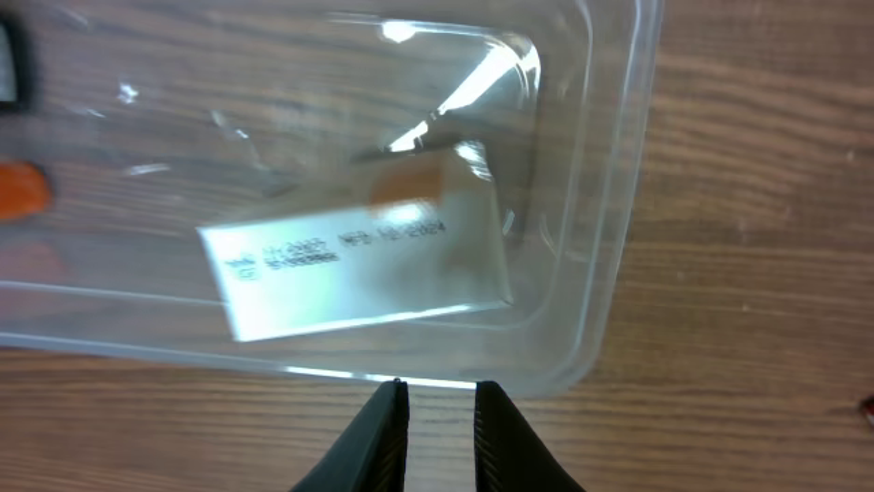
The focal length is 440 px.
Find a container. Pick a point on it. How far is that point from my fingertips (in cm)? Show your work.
Where the fingertips would meet: at (432, 407), depth ≈ 9.5 cm
Container: at (213, 103), depth ≈ 22.0 cm
Ahead = object depth − fingertip depth = 22.0 − 9.5 = 12.5 cm
Right of the fingertips ≈ -10.9 cm
Down from the fingertips ≈ -10.5 cm
Total distance = √(ahead² + right² + down²) = √(12.5² + (-10.9)² + (-10.5)²) = 19.6 cm
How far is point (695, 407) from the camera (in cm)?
24.7
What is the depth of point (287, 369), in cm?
25.9
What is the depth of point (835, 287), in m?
0.223
